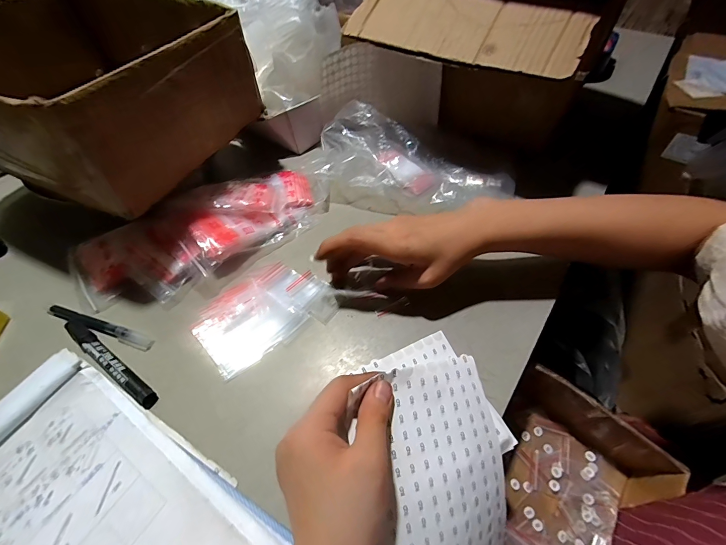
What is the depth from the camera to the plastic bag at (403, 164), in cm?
46.8
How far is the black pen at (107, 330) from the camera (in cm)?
35.7
